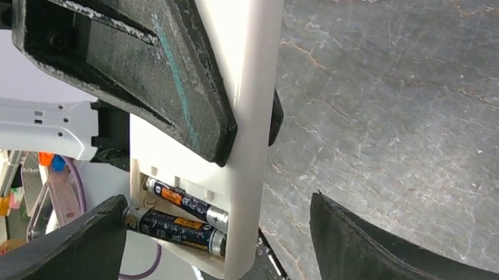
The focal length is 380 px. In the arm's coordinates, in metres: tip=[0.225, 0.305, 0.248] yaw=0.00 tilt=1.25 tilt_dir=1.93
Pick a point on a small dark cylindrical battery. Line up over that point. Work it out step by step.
Small dark cylindrical battery: at (201, 209)
Spot straight below the gripper: (218, 202)
Error right in the image: about 0.014 m (as if seen from straight overhead; perspective puts the point's pixel left of the landing spot)
Error up in the image: about -0.005 m
Image right, in the arm's axes = (cos(yaw), sin(yaw)) = (cos(0.00), sin(0.00)) = (1.000, 0.000)
Image up, in the arm's axes = (-sin(yaw), cos(yaw)) = (0.000, 1.000)
Move = error right * image right + error up * image up = 0.014 * (1.000, 0.000) + (-0.005) * (0.000, 1.000) = (0.014, -0.005) m
New position = tip + move = (0.225, 0.305) + (0.014, -0.005) = (0.239, 0.300) m
Length of the move = sqrt(0.014^2 + (-0.005)^2) = 0.015 m
Lined up before the move (within 0.02 m)? 0.015 < 0.02, so yes
